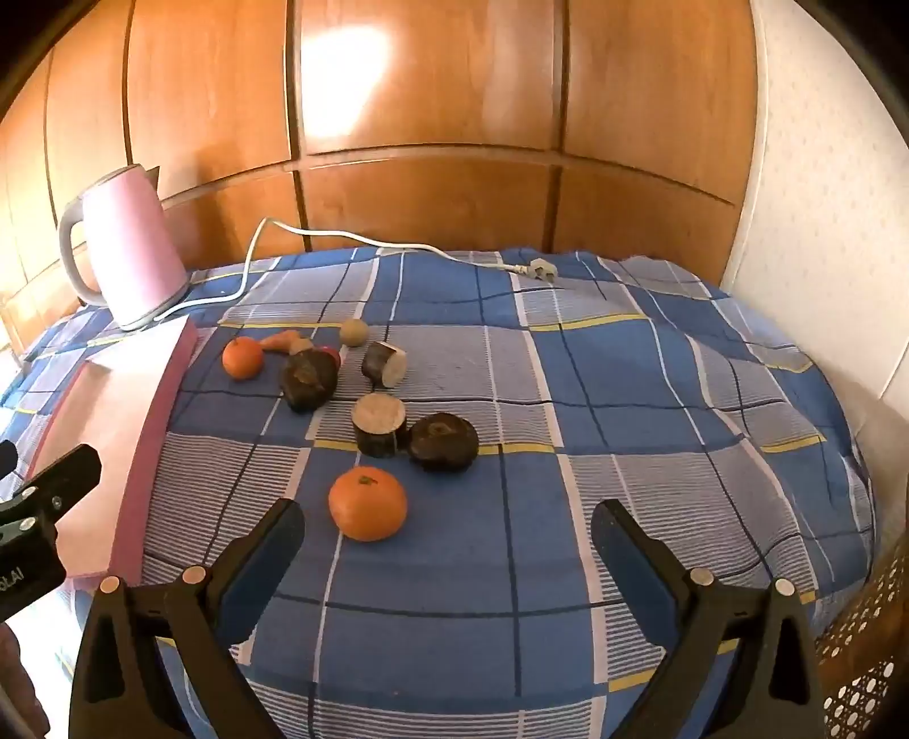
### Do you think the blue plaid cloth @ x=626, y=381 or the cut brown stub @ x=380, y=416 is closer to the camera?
the cut brown stub

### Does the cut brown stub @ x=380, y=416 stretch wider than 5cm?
no

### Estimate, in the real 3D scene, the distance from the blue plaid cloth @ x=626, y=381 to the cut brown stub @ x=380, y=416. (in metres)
roughly 0.211m

